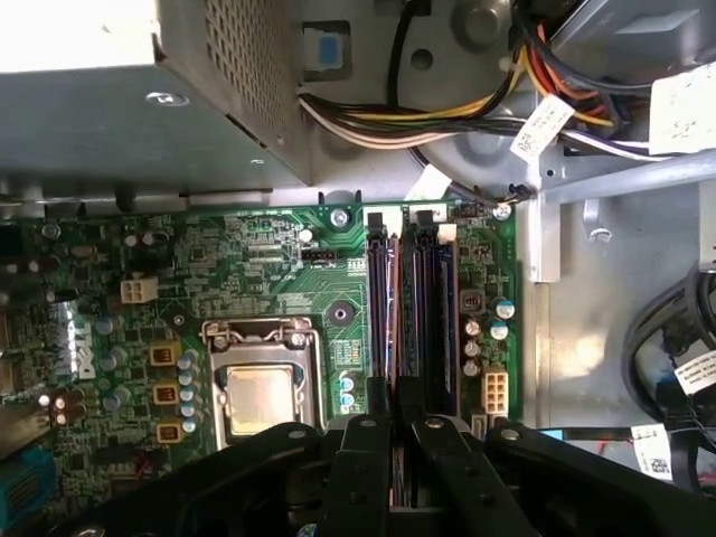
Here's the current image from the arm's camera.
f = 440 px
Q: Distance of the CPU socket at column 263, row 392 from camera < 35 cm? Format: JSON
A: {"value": true}
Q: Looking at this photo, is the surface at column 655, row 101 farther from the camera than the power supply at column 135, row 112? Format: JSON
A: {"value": true}
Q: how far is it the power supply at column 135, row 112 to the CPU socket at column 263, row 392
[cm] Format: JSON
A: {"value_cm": 15}
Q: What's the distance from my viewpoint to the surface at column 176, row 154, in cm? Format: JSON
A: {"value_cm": 11}
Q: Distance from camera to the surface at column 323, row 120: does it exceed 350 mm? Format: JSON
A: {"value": false}
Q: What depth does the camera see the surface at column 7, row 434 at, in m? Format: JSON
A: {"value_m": 0.20}
